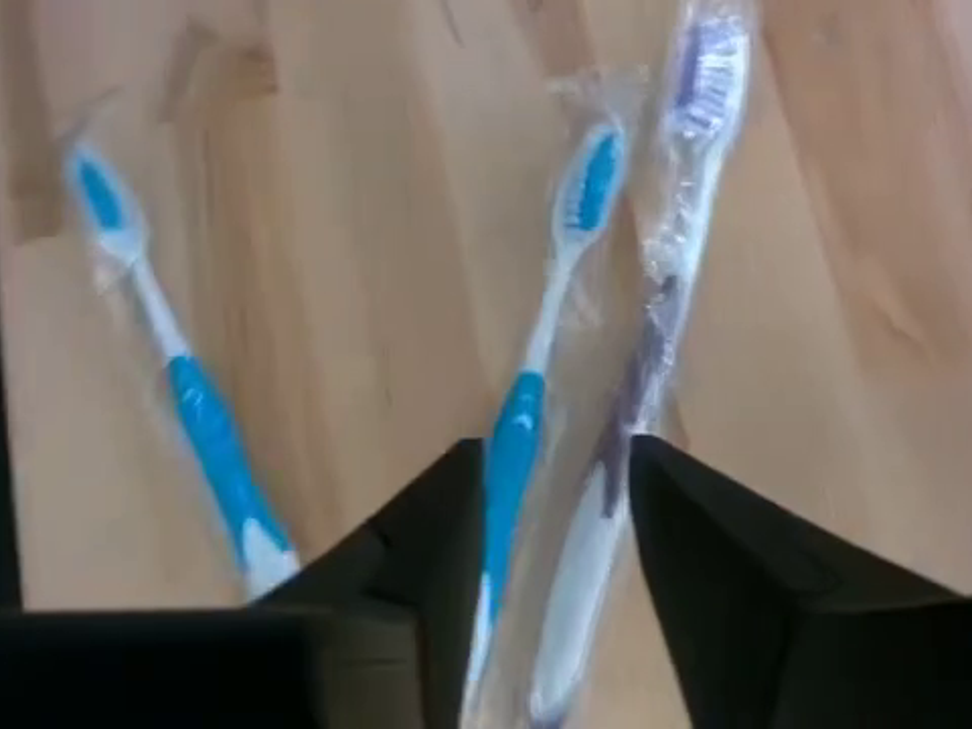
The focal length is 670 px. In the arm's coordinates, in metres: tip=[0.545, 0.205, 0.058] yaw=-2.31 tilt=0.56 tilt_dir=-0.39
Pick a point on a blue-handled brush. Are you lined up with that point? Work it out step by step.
Blue-handled brush: at (594, 175)
Where the gripper would land: (596, 469)
Gap right in the picture ~ 0.002 m
Gap up in the picture ~ 0.069 m
Picture right, in the arm's axes = (cos(yaw), sin(yaw)) = (cos(-2.31), sin(-2.31)) = (-0.674, -0.739)
Picture up, in the arm's axes = (-sin(yaw), cos(yaw)) = (0.739, -0.674)
Move = gap right * picture right + gap up * picture up = 0.002 * (-0.674, -0.739) + 0.069 * (0.739, -0.674) = (0.050, -0.048) m
New position = tip + move = (0.545, 0.205) + (0.050, -0.048) = (0.595, 0.157) m
Distance to move = sqrt(0.050**2 + (-0.048)**2) = 0.069 m
Lined up (within 0.02 m)? 0.069 >= 0.02, so no
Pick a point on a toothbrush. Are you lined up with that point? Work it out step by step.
Toothbrush: at (112, 211)
Where the gripper would land: (596, 469)
Gap right in the picture ~ -0.131 m
Gap up in the picture ~ 0.069 m
Picture right, in the arm's axes = (cos(yaw), sin(yaw)) = (cos(-2.31), sin(-2.31)) = (-0.674, -0.739)
Picture up, in the arm's axes = (-sin(yaw), cos(yaw)) = (0.739, -0.674)
Move = gap right * picture right + gap up * picture up = -0.131 * (-0.674, -0.739) + 0.069 * (0.739, -0.674) = (0.139, 0.050) m
New position = tip + move = (0.545, 0.205) + (0.139, 0.050) = (0.684, 0.255) m
Distance to move = sqrt(0.139**2 + 0.050**2) = 0.148 m
Lined up (within 0.02 m)? 0.148 >= 0.02, so no
